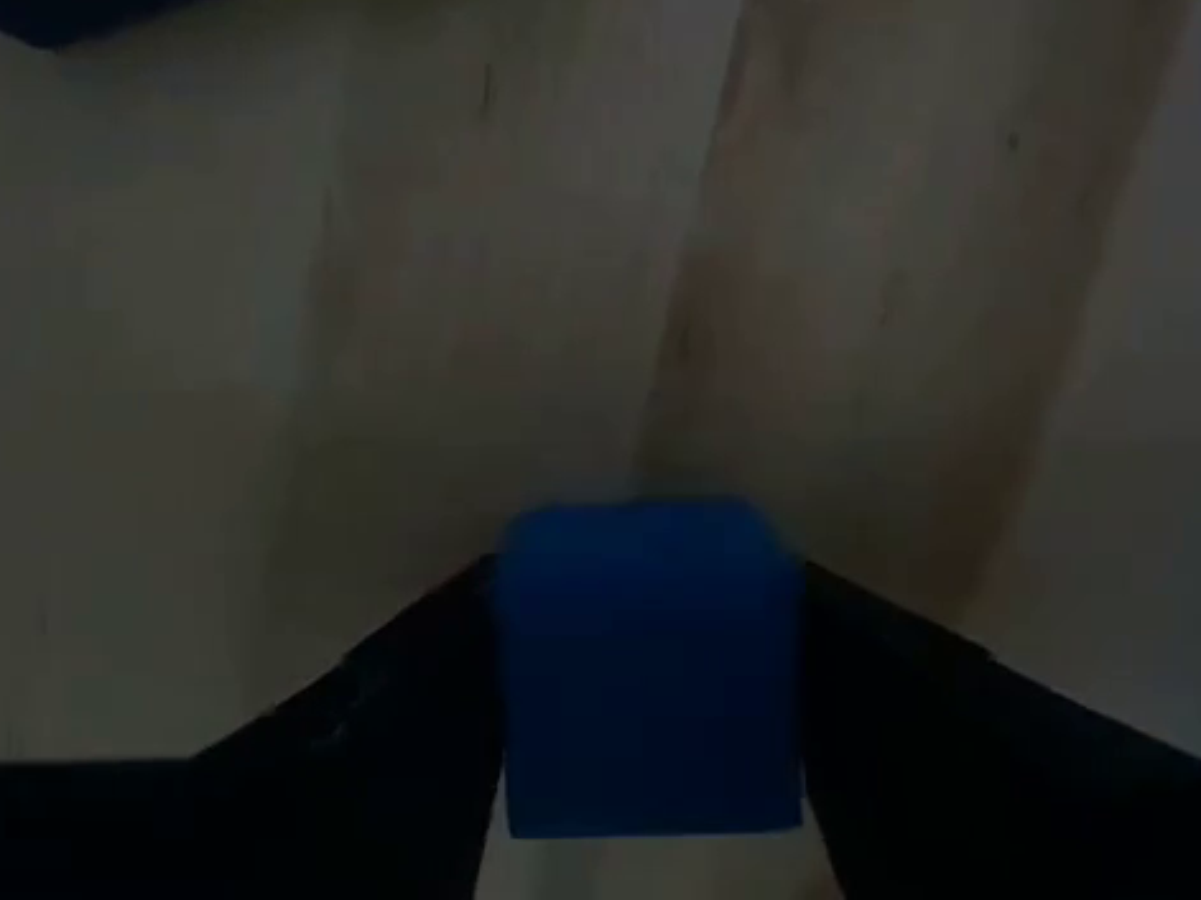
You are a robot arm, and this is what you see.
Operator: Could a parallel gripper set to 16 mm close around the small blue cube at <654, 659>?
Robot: No
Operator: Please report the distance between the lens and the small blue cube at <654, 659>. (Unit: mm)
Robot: ~87 mm
